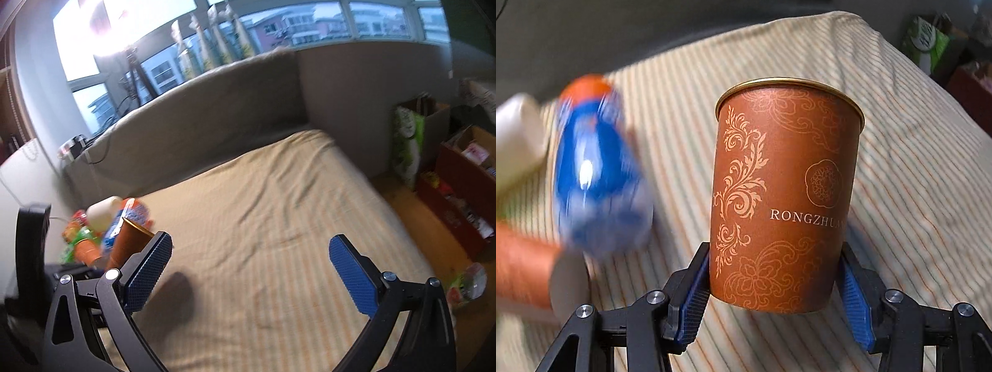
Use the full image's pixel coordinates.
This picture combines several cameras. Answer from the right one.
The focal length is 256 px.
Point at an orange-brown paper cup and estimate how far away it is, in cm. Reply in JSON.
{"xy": [784, 192], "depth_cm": 8.6}
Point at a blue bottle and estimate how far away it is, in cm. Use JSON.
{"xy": [598, 172], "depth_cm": 10.9}
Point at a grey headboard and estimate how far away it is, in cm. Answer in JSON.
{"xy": [635, 5], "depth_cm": 23.2}
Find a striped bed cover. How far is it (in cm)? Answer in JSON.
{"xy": [925, 196], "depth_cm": 18.6}
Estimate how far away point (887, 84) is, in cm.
25.6
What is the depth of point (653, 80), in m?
0.233
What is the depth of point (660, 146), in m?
0.193
